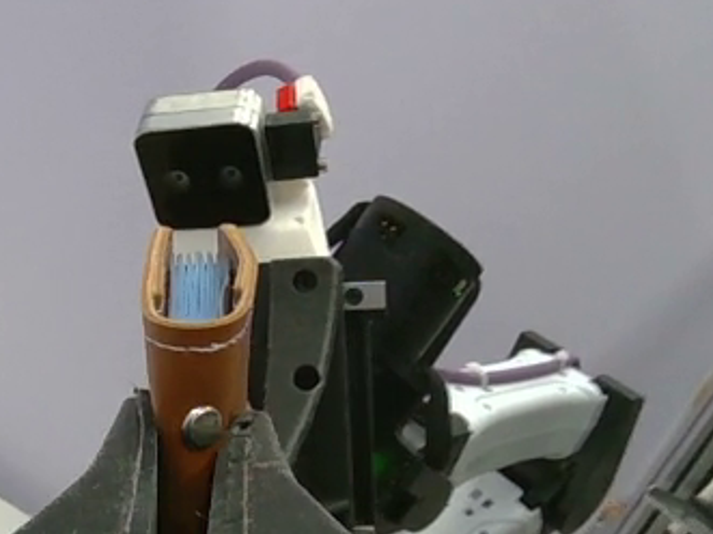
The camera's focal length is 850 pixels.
**Question:** Tell me the distance between the camera and the point at (119, 332).
**Answer:** 82.1 cm

**Question:** Tell me the distance between the camera and the point at (210, 453).
**Answer:** 12.8 cm

**Question:** Tell me the distance between the camera and the point at (16, 364).
**Answer:** 81.9 cm

**Question:** Tell me the distance between the camera and the point at (341, 382).
**Answer:** 26.0 cm

**Question:** Tell me the distance between the camera and the point at (367, 76).
**Answer:** 80.2 cm

**Question:** Tell me the distance between the camera and the point at (490, 375).
**Answer:** 50.9 cm

**Question:** how far the point at (367, 76) from the point at (16, 364)
**Answer:** 44.8 cm

**Question:** Let me know the depth of the point at (565, 388).
**Answer:** 54.1 cm

